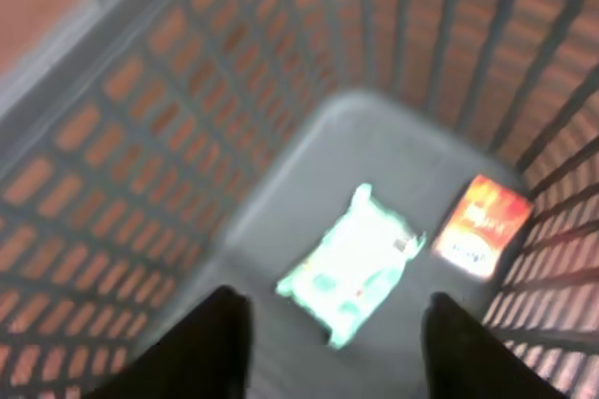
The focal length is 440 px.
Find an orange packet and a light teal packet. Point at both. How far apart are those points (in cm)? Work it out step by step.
Orange packet: pixel (482, 223), depth ≈ 36.0 cm
Light teal packet: pixel (350, 267), depth ≈ 37.8 cm
Offset across the image ≈ 11.4 cm
Depth offset = 37.8 - 36.0 = 1.8 cm
Total distance = sqrt(offset across the image^2 + depth offset^2) = sqrt(11.4^2 + 1.8^2) = 11.5 cm
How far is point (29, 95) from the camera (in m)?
0.220
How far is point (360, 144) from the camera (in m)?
0.428
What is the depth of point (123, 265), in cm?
32.7
